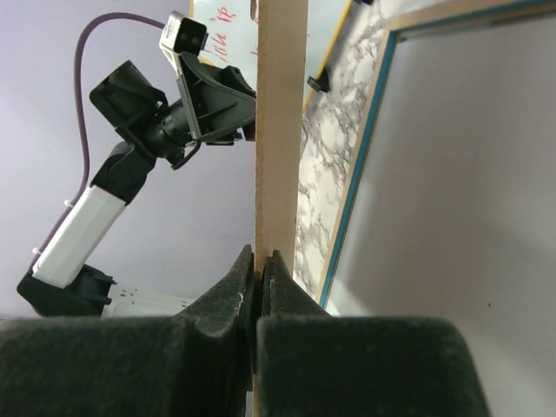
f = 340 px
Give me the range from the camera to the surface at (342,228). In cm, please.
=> 48.9 centimetres
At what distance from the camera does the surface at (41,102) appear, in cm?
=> 68.7 centimetres
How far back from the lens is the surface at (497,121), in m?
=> 0.257 metres
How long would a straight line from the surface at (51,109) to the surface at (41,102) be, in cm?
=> 2.2 centimetres
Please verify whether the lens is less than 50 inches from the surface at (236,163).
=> yep
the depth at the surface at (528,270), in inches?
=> 8.7 inches
